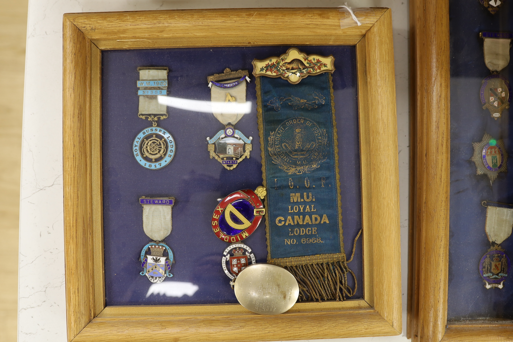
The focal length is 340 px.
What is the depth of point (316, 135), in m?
0.317
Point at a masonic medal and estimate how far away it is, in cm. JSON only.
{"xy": [229, 136], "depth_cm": 31.5}
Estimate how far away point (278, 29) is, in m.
0.305
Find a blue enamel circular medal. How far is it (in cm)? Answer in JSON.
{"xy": [154, 147], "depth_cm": 31.7}
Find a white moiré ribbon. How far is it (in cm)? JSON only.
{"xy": [152, 102], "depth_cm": 31.6}
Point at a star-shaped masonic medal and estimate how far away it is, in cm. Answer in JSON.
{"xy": [490, 157], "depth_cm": 31.8}
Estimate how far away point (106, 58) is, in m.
0.317
